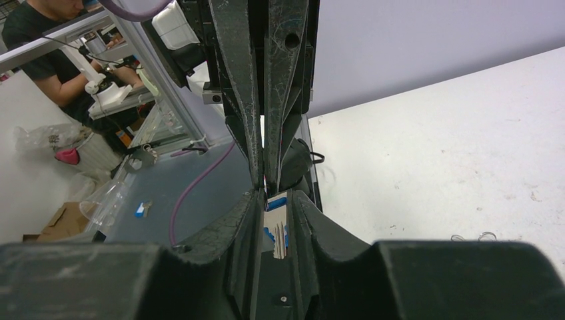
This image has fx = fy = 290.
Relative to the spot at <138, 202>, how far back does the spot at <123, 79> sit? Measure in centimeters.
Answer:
55.5 cm
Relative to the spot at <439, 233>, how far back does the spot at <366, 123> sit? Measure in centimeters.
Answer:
23.7 cm
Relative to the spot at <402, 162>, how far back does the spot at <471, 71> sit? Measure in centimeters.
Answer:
14.5 cm
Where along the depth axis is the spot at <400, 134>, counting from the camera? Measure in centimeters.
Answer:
60.9 cm
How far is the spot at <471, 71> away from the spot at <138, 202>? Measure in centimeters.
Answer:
88.6 cm
